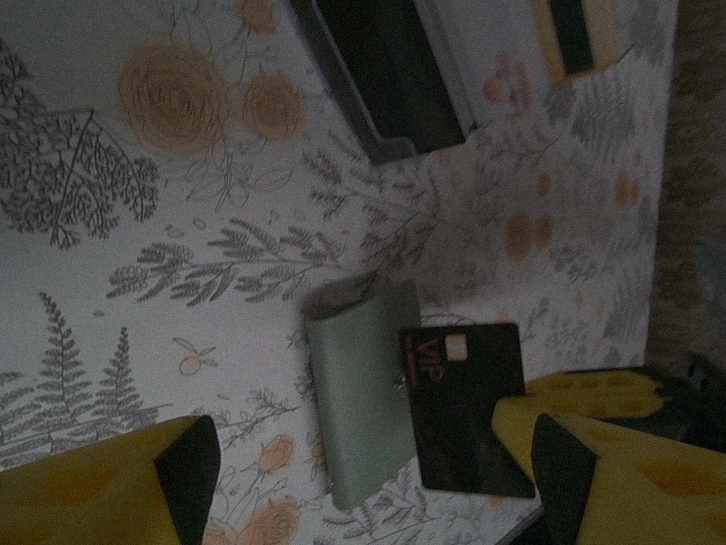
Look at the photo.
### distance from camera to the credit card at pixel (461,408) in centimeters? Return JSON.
{"estimate_cm": 20.2}

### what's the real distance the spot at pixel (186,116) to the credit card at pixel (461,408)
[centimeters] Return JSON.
{"estimate_cm": 17.0}

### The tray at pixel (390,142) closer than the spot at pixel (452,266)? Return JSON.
{"estimate": true}

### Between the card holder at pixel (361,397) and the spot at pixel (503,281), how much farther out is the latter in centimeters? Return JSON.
{"estimate_cm": 10.8}

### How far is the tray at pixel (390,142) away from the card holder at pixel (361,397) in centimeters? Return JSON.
{"estimate_cm": 12.8}

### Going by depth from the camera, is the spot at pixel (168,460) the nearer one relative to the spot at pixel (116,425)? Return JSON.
{"estimate": true}

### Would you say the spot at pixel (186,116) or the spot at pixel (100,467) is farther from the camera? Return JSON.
{"estimate": "spot at pixel (186,116)"}

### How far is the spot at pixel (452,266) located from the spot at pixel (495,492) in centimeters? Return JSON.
{"estimate_cm": 13.8}

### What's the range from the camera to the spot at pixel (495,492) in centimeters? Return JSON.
{"estimate_cm": 20.1}

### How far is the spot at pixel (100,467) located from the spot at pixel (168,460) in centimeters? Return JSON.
{"estimate_cm": 1.0}

